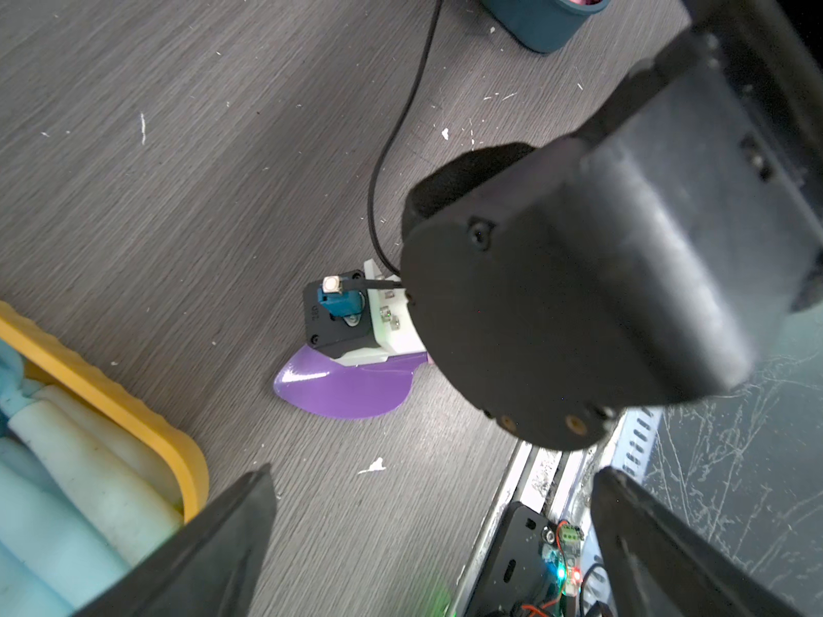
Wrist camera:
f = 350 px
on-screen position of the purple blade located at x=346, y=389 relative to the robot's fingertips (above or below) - above
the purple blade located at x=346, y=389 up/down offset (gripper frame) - 8.2 centimeters down
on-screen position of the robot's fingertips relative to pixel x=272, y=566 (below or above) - above
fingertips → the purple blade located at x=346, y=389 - 16.7 centimeters
